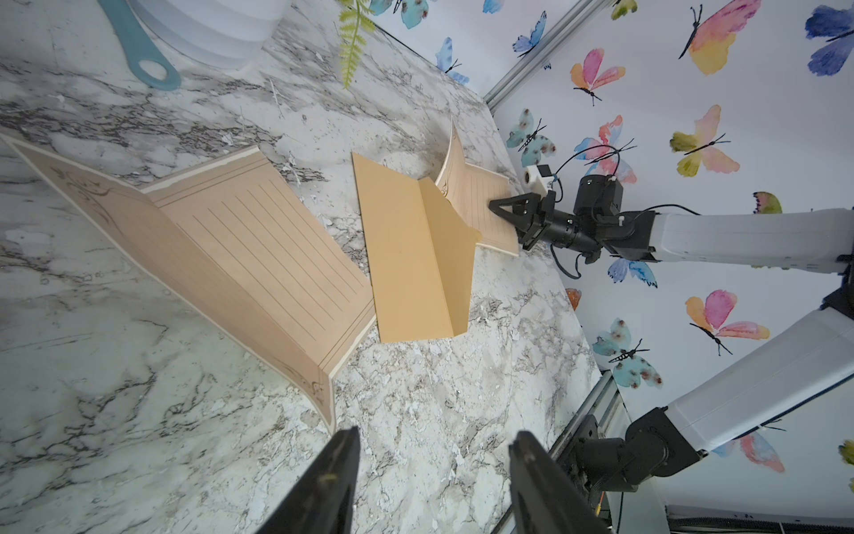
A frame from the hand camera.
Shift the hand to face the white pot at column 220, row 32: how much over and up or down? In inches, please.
left by 6.8 inches / up by 5.6 inches

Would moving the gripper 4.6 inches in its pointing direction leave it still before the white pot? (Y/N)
Y

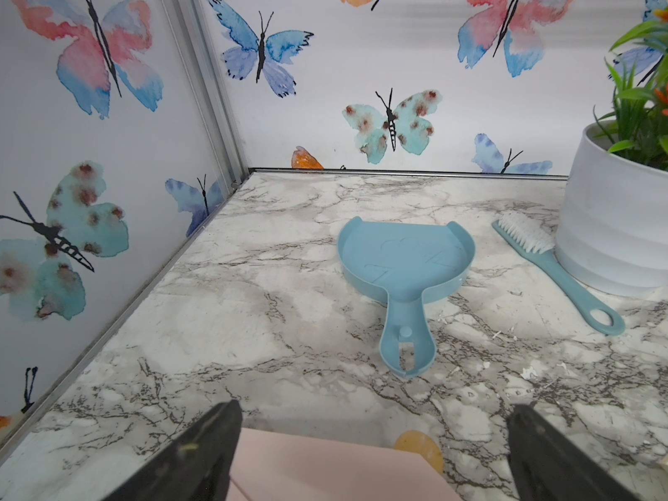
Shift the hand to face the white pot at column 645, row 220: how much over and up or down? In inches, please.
right by 7.8 inches / up by 0.7 inches

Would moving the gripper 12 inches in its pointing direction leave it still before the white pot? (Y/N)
N

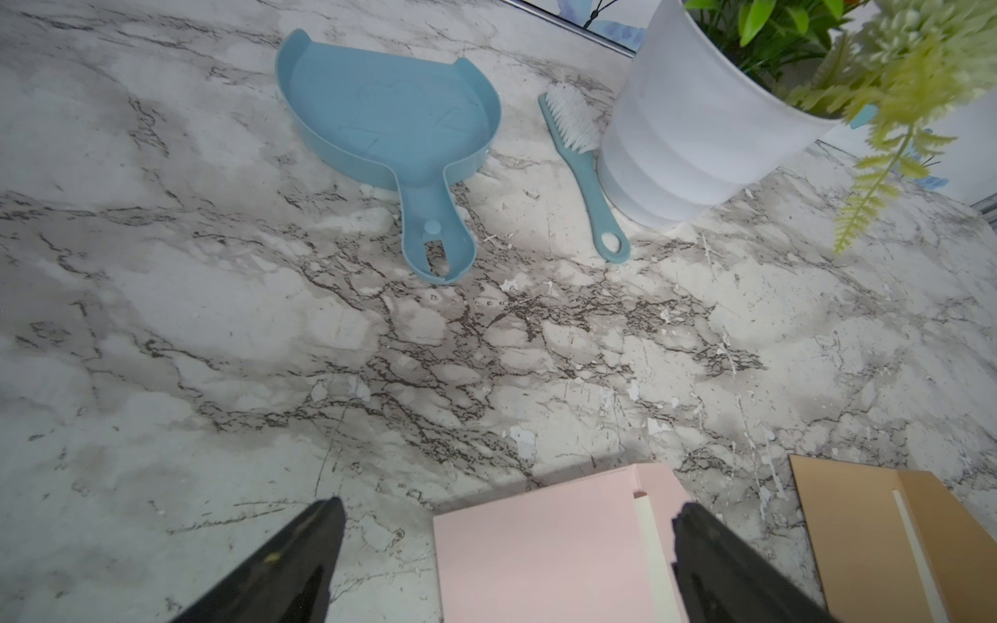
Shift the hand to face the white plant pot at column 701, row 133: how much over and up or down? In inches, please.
right by 4.4 inches / up by 3.4 inches

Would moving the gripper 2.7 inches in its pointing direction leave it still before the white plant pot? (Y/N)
Y

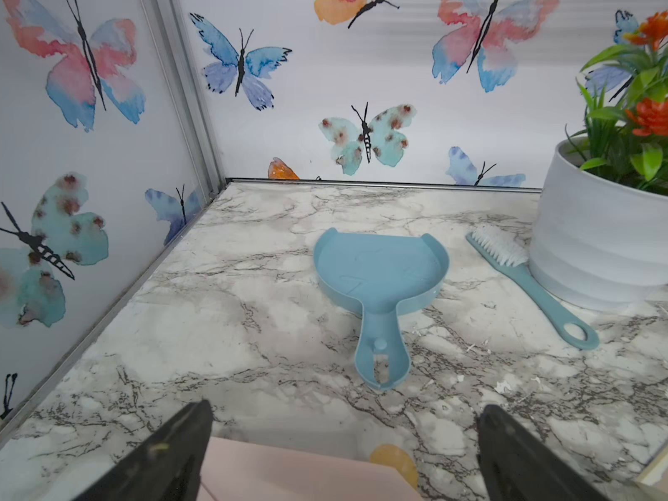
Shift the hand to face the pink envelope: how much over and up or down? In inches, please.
left by 2.1 inches / down by 3.9 inches

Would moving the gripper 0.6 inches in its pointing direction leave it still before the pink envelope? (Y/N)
Y

